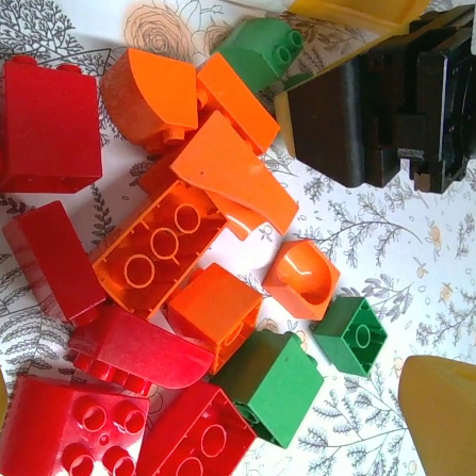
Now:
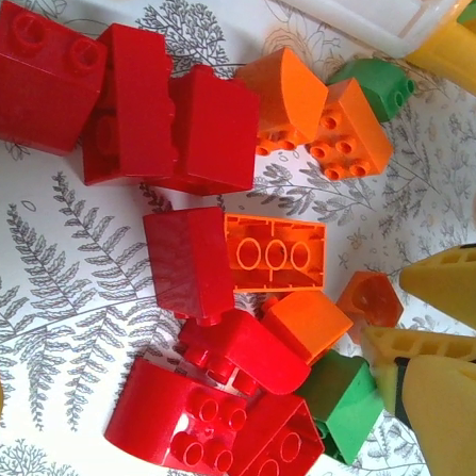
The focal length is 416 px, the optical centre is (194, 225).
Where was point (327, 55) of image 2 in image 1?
[208, 24]
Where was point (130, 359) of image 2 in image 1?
[11, 377]
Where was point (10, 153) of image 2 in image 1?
out of view
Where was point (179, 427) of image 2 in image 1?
[67, 442]
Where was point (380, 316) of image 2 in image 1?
[312, 285]
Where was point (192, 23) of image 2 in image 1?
[30, 17]
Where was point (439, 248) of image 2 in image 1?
[385, 202]
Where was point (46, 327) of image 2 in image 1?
out of view
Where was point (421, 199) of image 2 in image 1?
hidden
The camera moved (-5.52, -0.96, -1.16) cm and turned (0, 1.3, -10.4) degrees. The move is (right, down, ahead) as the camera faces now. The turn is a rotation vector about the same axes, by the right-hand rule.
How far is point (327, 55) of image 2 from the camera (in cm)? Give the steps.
Same point in image 1: (208, 24)
Lens distortion: small
Corrected for the turn = (208, 24) rotated by (0, -1.3, 10.4) degrees = (235, 29)
Parallax in x = 235 - 327 = -92 px
Pixels from centre = 235 - 194 = 41 px
Depth = (focal length × move right - pixels from centre × move ahead) / parallax = (416 × (-5.52) - 41 × (-1.16)) / (-92) = (-2296.32 - (-47.56)) / (-92) = -2248.76 / (-92) = 24.4 cm
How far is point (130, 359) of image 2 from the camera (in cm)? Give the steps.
Same point in image 1: (11, 377)
Lens distortion: small
Corrected for the turn = (11, 377) rotated by (0, -1.3, 10.4) degrees = (-25, 342)
Parallax in x = -25 - 130 = -155 px
Pixels from centre = -25 - 194 = -219 px
Depth = (focal length × move right - pixels from centre × move ahead) / parallax = (416 × (-5.52) - (-219) × (-1.16)) / (-155) = (-2296.32 - 254.04) / (-155) = -2550.36 / (-155) = 16.5 cm
